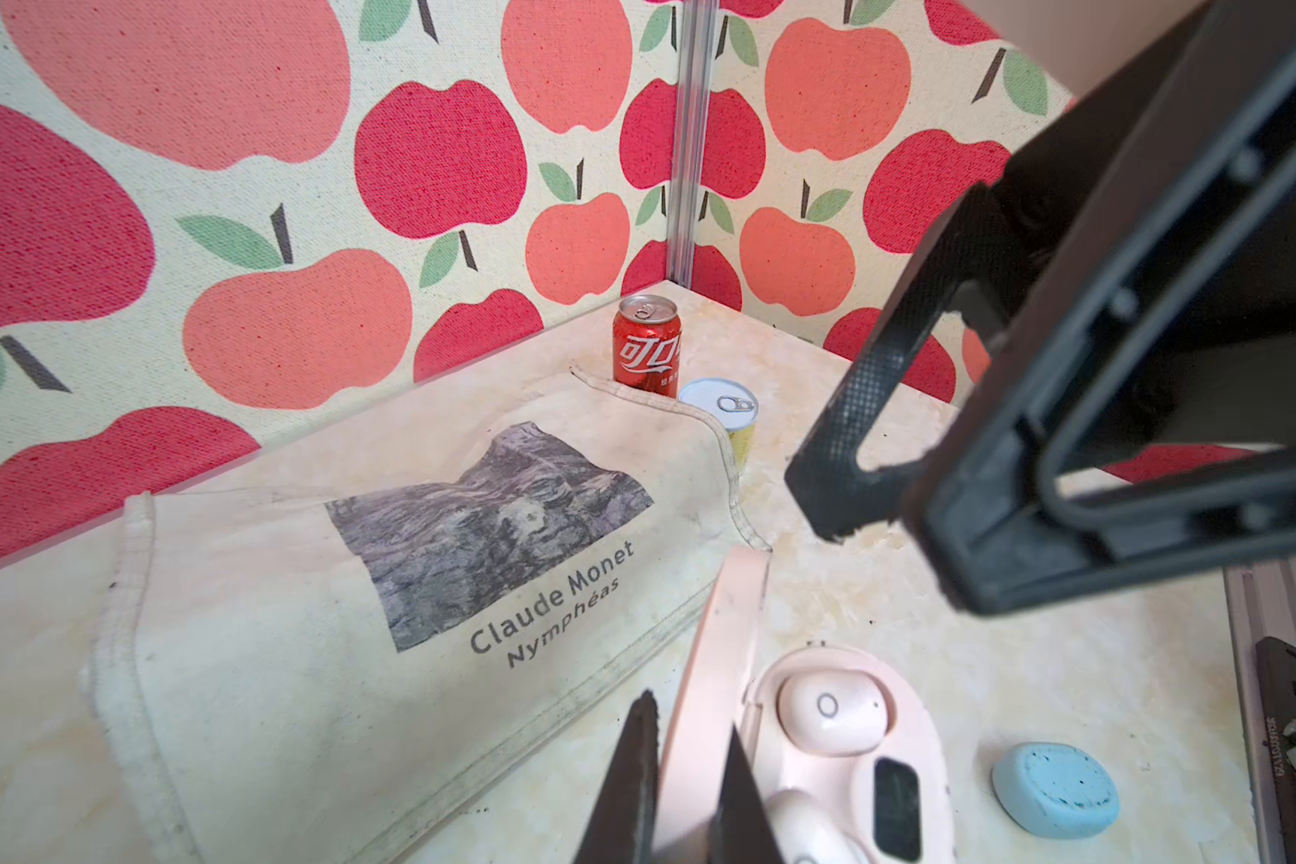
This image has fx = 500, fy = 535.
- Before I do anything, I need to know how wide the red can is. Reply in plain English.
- Somewhere near 61 mm.
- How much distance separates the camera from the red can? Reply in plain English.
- 449 mm.
